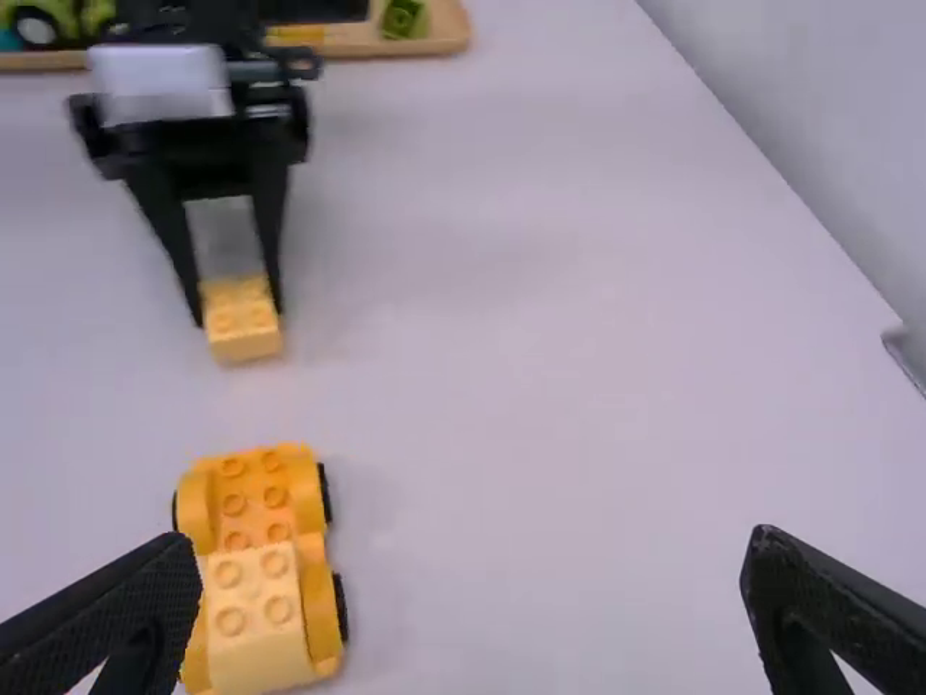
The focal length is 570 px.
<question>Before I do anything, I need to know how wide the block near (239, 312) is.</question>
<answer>roughly 3 centimetres</answer>
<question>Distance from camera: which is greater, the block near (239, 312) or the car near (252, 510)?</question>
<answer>the block</answer>
